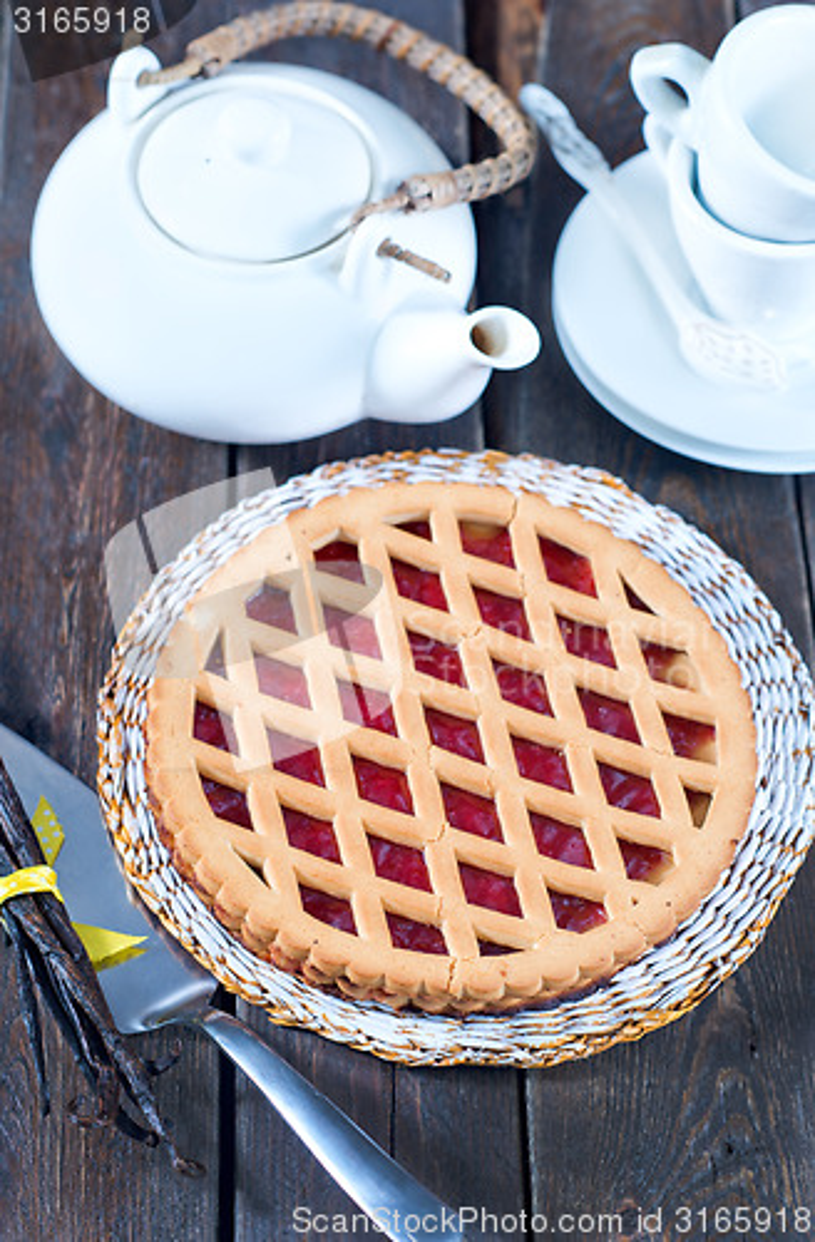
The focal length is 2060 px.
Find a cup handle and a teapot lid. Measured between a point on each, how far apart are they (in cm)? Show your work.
Cup handle: pixel (664, 80), depth ≈ 91.6 cm
Teapot lid: pixel (254, 170), depth ≈ 83.4 cm
Offset in the image plane ≈ 18.6 cm
Depth offset = 91.6 − 83.4 = 8.2 cm
Distance = √(offset in the image plane² + depth offset²) = √(18.6² + 8.2²) = 20.3 cm
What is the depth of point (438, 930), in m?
0.799
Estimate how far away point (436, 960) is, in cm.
78.2
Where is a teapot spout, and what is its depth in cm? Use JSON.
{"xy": [443, 361], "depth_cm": 83.2}
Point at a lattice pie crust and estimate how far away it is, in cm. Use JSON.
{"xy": [446, 746], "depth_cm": 83.1}
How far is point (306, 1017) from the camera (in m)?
0.803
